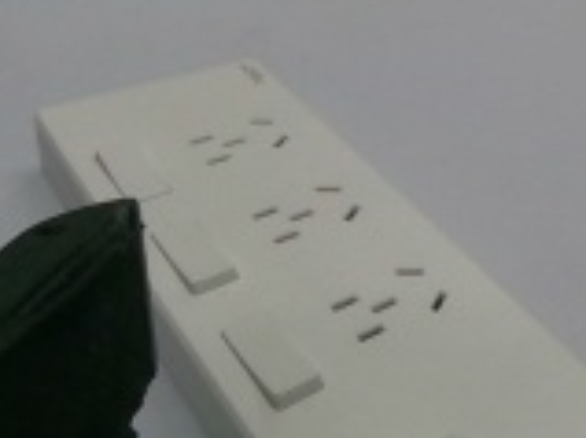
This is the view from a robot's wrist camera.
which one closer to camera, the power strip near <329, 329> or the spot at <215, 163>? Reply in plain English. Answer: Comparing the power strip near <329, 329> and the spot at <215, 163>, the smaller distance from the camera belongs to the power strip near <329, 329>.
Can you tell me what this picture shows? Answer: A white power strip with sockets and rocker switches lies on a pale surface, with a dark gripper finger at the left edge.
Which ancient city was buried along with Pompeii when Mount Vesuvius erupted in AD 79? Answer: Herculaneum
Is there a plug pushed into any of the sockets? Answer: No, all of the sockets in view are empty.
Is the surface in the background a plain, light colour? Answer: Yes, it is a plain pale grey.
